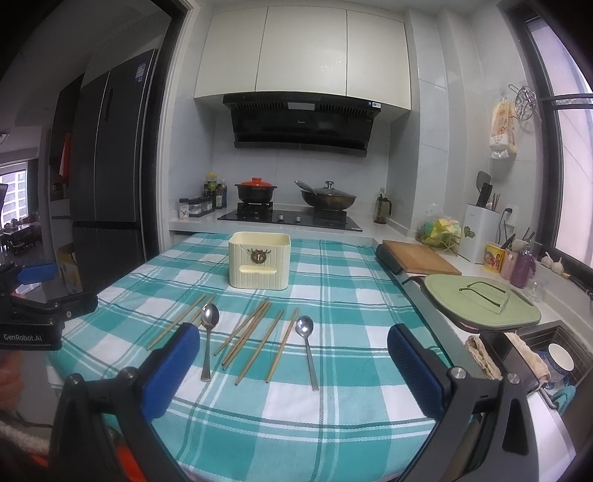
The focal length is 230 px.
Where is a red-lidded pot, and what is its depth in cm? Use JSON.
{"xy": [256, 191], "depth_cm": 121.5}
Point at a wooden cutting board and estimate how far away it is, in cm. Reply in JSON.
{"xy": [417, 258], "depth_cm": 68.5}
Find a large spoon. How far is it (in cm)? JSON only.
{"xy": [303, 327], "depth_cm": 43.6}
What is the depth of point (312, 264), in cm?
79.0
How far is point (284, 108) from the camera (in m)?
1.149
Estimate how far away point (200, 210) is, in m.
1.195
